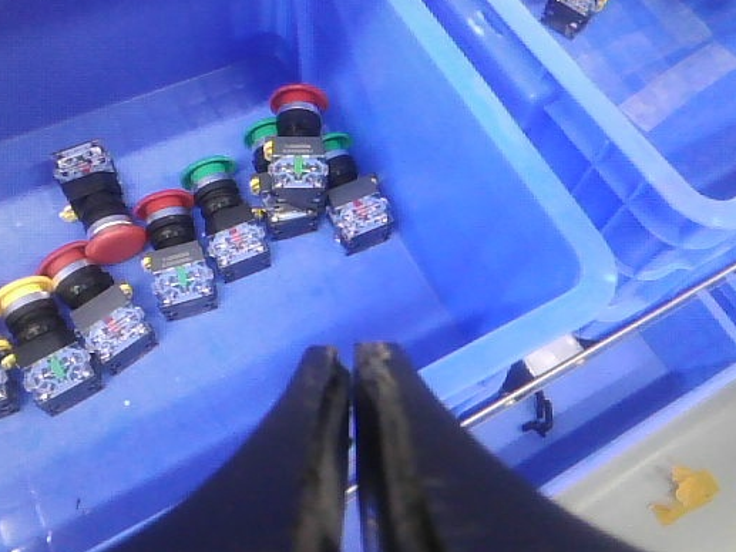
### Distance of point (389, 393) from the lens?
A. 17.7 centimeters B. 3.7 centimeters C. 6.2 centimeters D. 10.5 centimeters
D.

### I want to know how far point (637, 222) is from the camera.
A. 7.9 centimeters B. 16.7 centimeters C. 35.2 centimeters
C.

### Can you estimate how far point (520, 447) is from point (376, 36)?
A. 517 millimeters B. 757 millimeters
B.

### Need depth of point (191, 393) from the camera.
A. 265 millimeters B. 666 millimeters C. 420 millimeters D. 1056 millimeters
C.

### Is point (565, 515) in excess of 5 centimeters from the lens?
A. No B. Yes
B.

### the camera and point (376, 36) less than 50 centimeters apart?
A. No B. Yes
B.

